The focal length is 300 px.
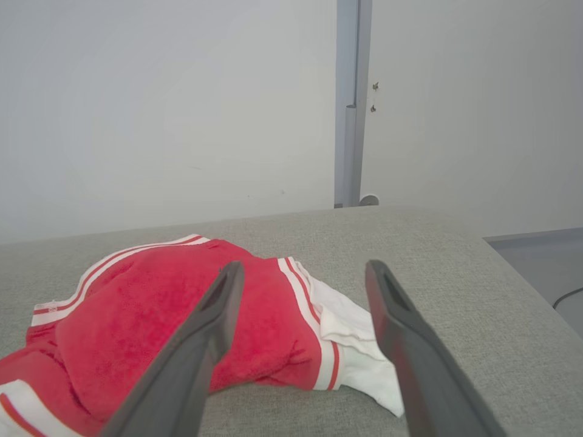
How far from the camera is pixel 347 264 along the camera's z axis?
0.313 m

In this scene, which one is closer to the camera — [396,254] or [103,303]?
[103,303]

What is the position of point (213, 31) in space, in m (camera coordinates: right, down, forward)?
(-0.111, -0.267, 0.423)

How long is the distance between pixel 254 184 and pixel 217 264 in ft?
1.126

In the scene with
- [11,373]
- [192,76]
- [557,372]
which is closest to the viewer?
[11,373]

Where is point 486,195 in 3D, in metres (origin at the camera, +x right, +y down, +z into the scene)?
(0.463, -0.054, 0.694)

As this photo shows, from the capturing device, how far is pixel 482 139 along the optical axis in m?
0.614

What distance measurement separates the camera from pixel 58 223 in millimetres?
541

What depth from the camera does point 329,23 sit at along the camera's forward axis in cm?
43.8

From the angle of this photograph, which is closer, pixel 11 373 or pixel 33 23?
pixel 11 373

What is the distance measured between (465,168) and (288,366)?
0.630m

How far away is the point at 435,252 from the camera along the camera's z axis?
327 millimetres

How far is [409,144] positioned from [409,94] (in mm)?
99

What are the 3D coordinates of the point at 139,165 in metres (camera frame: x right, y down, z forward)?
(-0.257, -0.090, 0.510)

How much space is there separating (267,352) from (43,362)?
5.10 inches

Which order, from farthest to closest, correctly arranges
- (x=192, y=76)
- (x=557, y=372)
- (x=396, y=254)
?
(x=192, y=76) → (x=396, y=254) → (x=557, y=372)

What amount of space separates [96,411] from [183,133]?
1.389ft

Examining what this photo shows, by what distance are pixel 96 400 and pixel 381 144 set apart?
580 mm

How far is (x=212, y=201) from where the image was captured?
1.861 feet

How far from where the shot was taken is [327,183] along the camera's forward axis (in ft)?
1.910

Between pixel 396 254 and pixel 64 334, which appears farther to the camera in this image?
pixel 396 254

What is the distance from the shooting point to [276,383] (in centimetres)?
21.2

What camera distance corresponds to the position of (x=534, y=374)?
20.8cm
